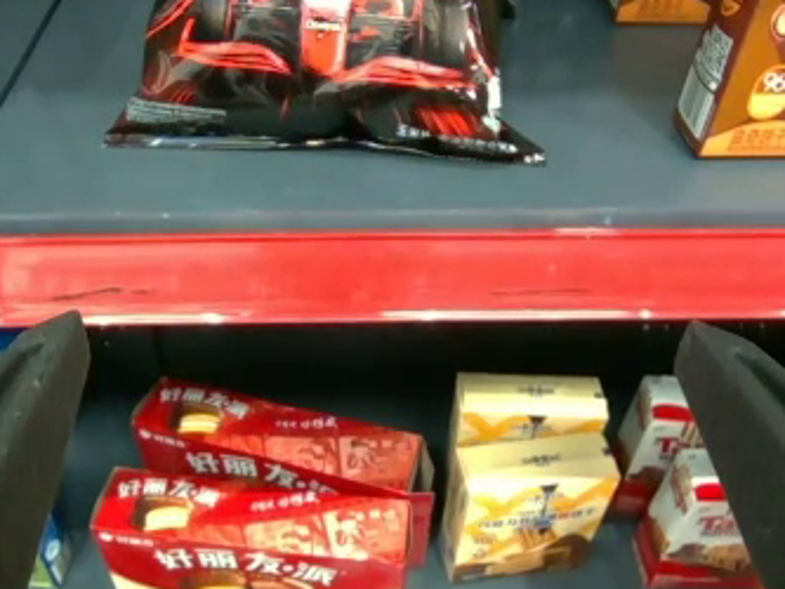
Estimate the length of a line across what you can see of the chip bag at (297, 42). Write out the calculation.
True size ≈ 16.7 cm
Edges: (146, 36), (497, 51)
Apparent size = sqrt((497 - 146)^2 + (51 - 36)^2) = 351 px
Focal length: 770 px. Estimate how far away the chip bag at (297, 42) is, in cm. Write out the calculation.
Depth = focal length * true size / apparent size = 770 * 16.7 / 351 = 36.6 cm
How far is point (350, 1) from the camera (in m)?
0.335
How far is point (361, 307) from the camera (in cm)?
37.3
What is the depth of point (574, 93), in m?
0.437
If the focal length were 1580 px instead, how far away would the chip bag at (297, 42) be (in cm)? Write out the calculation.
Depth = focal length * true size / apparent size = 1580 * 16.7 / 351 = 75.2 cm
